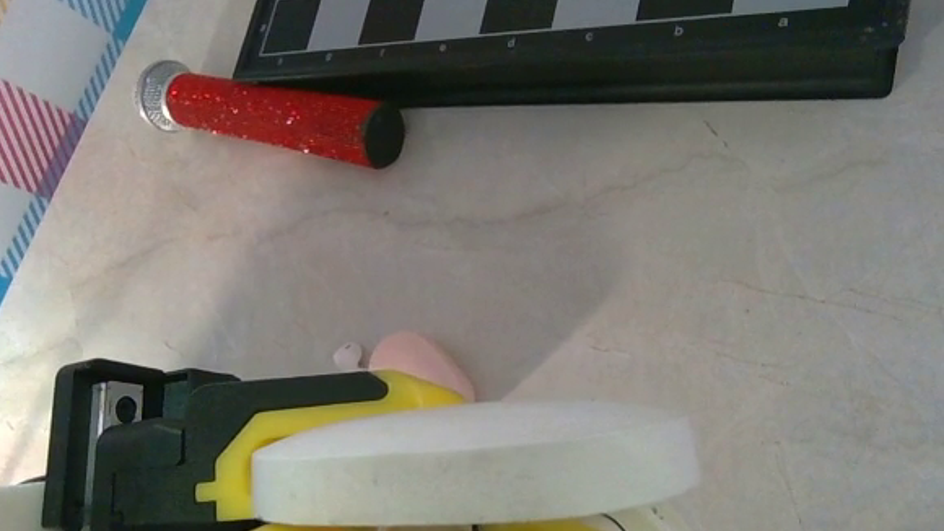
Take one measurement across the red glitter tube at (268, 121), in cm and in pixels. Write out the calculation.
Physical size ≈ 3.4 cm
Edges: (264, 142), (275, 87)
Size in the image = √((275 - 264)² + (142 - 87)²) = 56 px
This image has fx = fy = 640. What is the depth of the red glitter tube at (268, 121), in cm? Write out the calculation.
Distance = focal length · physical size / size in the image = 640 · 3.4 / 56 = 38.9 cm
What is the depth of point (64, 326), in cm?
51.7
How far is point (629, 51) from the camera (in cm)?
28.4
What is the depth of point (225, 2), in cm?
51.9
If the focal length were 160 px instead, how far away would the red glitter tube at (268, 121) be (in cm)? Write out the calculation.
Distance = focal length · physical size / size in the image = 160 · 3.4 / 56 = 9.7 cm
